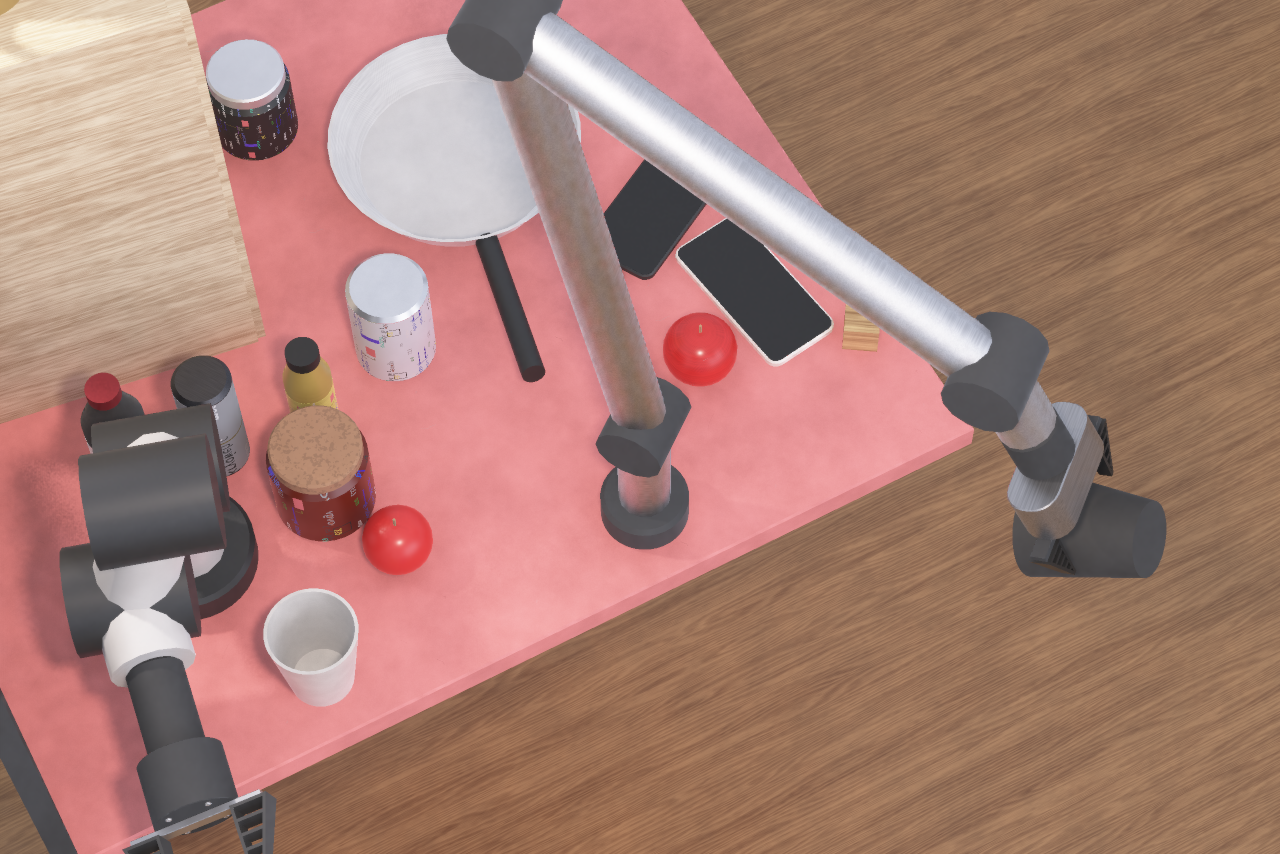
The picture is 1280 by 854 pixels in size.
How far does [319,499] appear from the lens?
98.72 inches

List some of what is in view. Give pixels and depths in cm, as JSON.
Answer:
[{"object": "pan", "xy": [438, 165], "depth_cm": 277.2}, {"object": "can", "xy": [391, 317], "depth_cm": 256.6}]

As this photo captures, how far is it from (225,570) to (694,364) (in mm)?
456

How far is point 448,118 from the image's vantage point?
9.183 ft

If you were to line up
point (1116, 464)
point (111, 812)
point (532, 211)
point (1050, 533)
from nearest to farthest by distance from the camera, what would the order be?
point (1050, 533) → point (111, 812) → point (532, 211) → point (1116, 464)

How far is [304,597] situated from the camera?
2.458 m

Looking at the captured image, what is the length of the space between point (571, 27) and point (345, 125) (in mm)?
772

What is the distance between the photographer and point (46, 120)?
230.1 centimetres

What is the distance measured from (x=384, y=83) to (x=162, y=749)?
0.786 m

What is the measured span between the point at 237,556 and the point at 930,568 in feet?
4.239

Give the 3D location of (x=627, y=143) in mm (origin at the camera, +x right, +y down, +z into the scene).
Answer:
(-9, -200, 2047)

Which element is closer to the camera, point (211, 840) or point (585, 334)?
point (585, 334)

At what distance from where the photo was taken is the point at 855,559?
3.617 meters

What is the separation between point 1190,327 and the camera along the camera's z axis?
148.74 inches

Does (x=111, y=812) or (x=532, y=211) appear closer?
(x=111, y=812)

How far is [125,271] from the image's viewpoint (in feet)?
8.244

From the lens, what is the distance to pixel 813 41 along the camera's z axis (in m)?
4.009

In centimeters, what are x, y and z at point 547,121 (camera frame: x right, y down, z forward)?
(-6.7, -22.1, 209.2)
